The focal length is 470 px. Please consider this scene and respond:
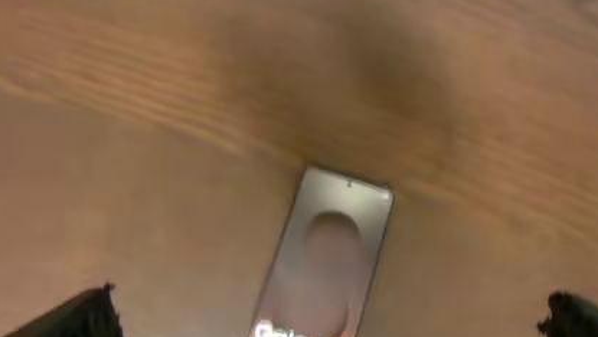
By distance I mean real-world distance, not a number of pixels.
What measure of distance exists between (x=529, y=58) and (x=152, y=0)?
1.138 ft

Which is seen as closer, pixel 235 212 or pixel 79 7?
pixel 235 212

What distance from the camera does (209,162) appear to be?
1.253 ft

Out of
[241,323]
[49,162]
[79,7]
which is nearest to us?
[241,323]

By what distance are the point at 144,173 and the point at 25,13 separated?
0.178 meters

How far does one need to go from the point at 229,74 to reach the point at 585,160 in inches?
12.63

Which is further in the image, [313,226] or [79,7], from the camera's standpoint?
[79,7]

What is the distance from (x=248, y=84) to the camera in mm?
401

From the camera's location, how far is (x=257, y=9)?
16.57 inches

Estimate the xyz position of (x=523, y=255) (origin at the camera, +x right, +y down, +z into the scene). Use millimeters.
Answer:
(184, 72, 369)

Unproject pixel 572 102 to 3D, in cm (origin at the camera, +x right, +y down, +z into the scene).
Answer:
(25.2, -6.0, 40.6)

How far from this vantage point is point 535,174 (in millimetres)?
387

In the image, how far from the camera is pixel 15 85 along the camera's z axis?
39.4cm

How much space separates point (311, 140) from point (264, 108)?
48 millimetres

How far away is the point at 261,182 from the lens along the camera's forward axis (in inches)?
14.92

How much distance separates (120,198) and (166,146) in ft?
0.171

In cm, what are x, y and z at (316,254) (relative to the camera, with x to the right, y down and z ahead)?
(1.4, 6.6, 36.3)

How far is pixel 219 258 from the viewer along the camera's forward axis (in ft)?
1.188

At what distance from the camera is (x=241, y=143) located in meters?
0.387

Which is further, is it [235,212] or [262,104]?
[262,104]

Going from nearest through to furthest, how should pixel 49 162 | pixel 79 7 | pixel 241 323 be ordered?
pixel 241 323 < pixel 49 162 < pixel 79 7

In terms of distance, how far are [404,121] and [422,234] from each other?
97mm

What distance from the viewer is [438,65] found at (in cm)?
41.1
